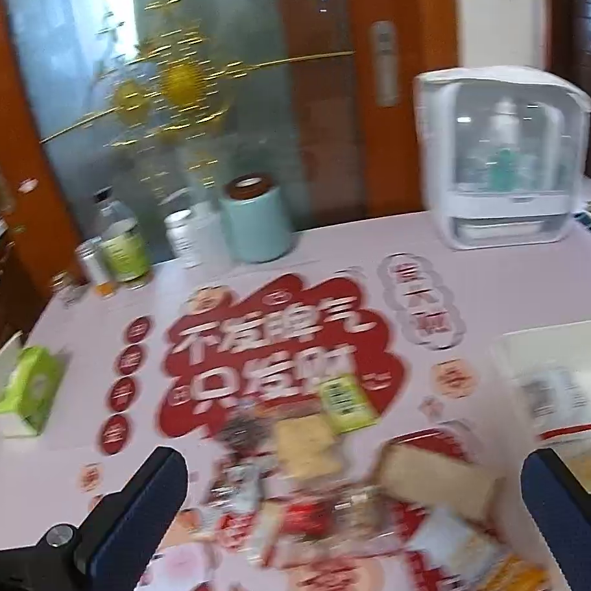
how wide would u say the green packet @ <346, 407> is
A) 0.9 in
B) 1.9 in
B) 1.9 in
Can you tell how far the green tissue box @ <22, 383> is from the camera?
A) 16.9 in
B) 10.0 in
A) 16.9 in
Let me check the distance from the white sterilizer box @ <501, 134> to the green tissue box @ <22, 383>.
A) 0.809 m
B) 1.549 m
A) 0.809 m
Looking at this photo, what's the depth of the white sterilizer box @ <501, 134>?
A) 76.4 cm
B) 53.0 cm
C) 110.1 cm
B) 53.0 cm
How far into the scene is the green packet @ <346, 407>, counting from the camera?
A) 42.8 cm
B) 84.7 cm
A) 42.8 cm
